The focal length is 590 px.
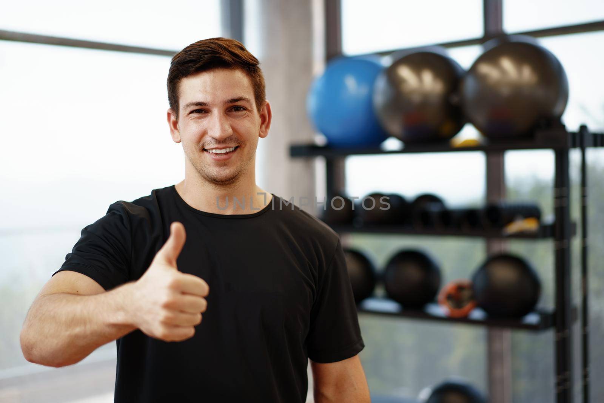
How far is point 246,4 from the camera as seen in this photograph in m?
3.73

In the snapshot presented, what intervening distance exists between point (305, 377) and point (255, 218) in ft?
1.42

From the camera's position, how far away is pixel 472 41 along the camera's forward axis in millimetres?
3352

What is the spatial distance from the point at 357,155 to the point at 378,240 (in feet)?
2.09

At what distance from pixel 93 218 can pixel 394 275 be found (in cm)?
169

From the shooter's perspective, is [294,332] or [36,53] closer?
[294,332]

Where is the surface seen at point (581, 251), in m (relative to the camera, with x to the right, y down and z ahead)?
(1.23, 0.22, 2.60)

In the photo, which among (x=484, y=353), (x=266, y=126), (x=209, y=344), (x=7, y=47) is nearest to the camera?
(x=209, y=344)

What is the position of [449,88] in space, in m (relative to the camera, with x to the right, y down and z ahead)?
(0.67, -0.52, 2.71)

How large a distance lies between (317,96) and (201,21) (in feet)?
3.43

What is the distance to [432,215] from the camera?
2.91m

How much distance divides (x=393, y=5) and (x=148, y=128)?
1685 millimetres

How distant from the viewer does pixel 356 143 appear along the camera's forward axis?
3137 millimetres

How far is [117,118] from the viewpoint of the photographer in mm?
3316

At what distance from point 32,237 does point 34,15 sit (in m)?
1.12

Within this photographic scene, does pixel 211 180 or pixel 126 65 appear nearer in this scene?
pixel 211 180

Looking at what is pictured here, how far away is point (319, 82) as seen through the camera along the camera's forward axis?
10.4 feet

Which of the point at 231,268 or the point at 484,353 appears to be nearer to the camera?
the point at 231,268

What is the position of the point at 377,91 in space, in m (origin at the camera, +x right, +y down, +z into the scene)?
(0.36, -0.53, 2.85)

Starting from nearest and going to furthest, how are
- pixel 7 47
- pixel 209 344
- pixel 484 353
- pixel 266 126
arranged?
pixel 209 344 < pixel 266 126 < pixel 7 47 < pixel 484 353

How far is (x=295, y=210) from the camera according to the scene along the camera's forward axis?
5.29 ft

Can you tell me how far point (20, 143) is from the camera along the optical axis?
2.94 m

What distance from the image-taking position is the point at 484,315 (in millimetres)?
2830
